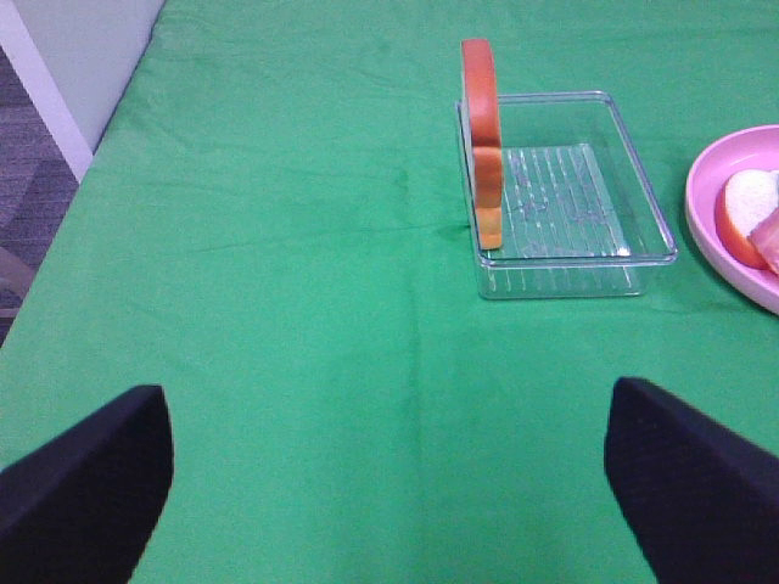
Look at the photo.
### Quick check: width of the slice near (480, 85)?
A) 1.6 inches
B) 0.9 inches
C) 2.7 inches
B

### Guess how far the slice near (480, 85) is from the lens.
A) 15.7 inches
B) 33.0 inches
A

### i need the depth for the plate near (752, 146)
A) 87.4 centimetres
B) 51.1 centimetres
B

